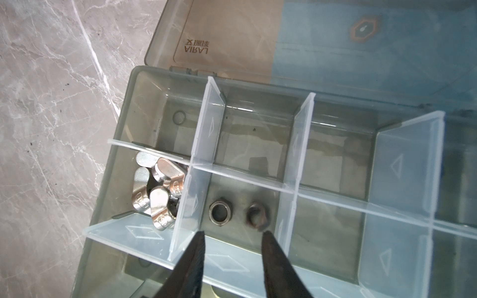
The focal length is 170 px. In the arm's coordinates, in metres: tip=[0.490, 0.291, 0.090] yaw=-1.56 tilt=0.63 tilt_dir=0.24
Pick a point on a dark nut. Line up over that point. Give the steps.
Dark nut: at (258, 215)
Spot straight below the gripper: (243, 210)
Error right in the picture: about 0.014 m
Error up in the picture: about -0.004 m
Picture right, in the arm's axes = (cos(yaw), sin(yaw)) = (cos(-1.56), sin(-1.56)) = (0.011, -1.000)
Picture up, in the arm's axes = (-sin(yaw), cos(yaw)) = (1.000, 0.011)
Move = error right * picture right + error up * picture up = 0.014 * (0.011, -1.000) + (-0.004) * (1.000, 0.011) = (-0.004, -0.014) m
Target = tip + move = (0.490, 0.291) + (-0.004, -0.014) = (0.486, 0.277) m
Distance to move = sqrt((-0.004)^2 + (-0.014)^2) = 0.015 m
Lined up already (within 0.02 m)? 0.015 < 0.02, so yes
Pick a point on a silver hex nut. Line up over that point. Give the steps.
Silver hex nut: at (220, 213)
Spot straight below the gripper: (243, 210)
Error right in the picture: about -0.022 m
Error up in the picture: about -0.002 m
Picture right, in the arm's axes = (cos(yaw), sin(yaw)) = (cos(-1.56), sin(-1.56)) = (0.011, -1.000)
Picture up, in the arm's axes = (-sin(yaw), cos(yaw)) = (1.000, 0.011)
Move = error right * picture right + error up * picture up = -0.022 * (0.011, -1.000) + (-0.002) * (1.000, 0.011) = (-0.002, 0.022) m
Target = tip + move = (0.490, 0.291) + (-0.002, 0.022) = (0.488, 0.313) m
Distance to move = sqrt((-0.002)^2 + 0.022^2) = 0.022 m
Lined up already (within 0.02 m)? 0.022 >= 0.02, so no
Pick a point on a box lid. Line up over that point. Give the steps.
Box lid: at (232, 38)
Spot straight below the gripper: (243, 210)
Error right in the picture: about -0.009 m
Error up in the picture: about 0.173 m
Picture right, in the arm's axes = (cos(yaw), sin(yaw)) = (cos(-1.56), sin(-1.56)) = (0.011, -1.000)
Picture up, in the arm's axes = (-sin(yaw), cos(yaw)) = (1.000, 0.011)
Move = error right * picture right + error up * picture up = -0.009 * (0.011, -1.000) + 0.173 * (1.000, 0.011) = (0.173, 0.011) m
Target = tip + move = (0.490, 0.291) + (0.173, 0.011) = (0.663, 0.302) m
Distance to move = sqrt(0.173^2 + 0.011^2) = 0.173 m
Lined up already (within 0.02 m)? 0.173 >= 0.02, so no
